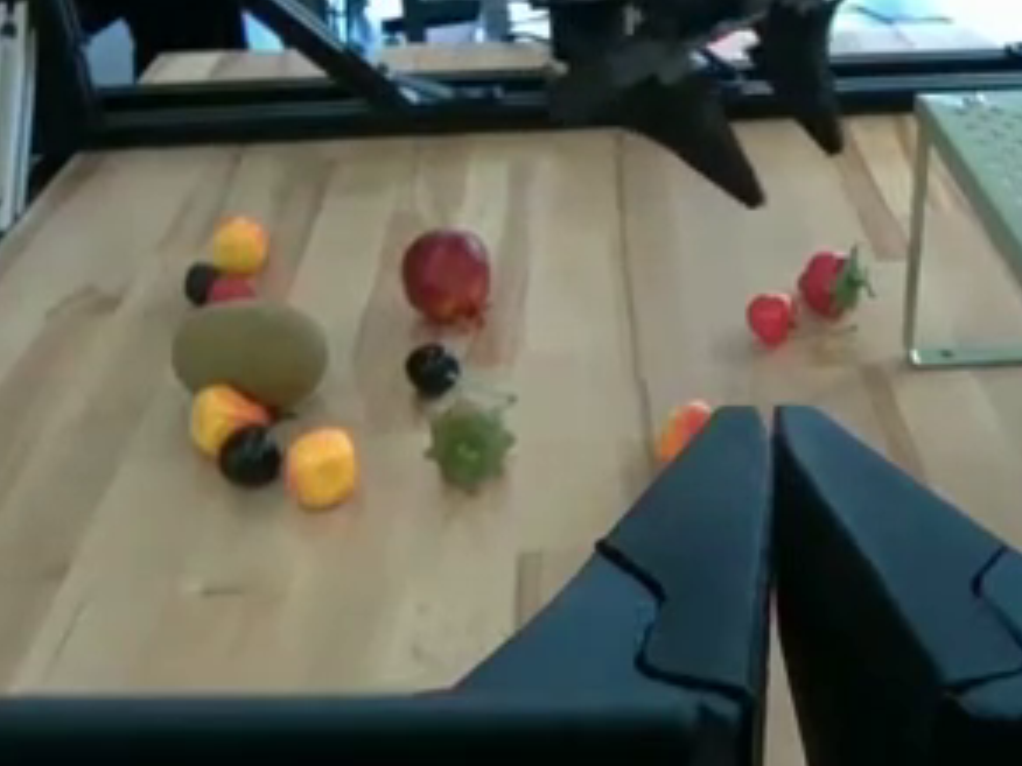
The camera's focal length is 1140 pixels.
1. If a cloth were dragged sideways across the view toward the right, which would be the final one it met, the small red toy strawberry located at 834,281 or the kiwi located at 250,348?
the small red toy strawberry
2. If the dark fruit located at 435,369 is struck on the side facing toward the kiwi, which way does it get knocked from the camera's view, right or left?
right
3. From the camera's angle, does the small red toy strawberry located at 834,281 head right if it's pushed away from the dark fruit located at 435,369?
yes
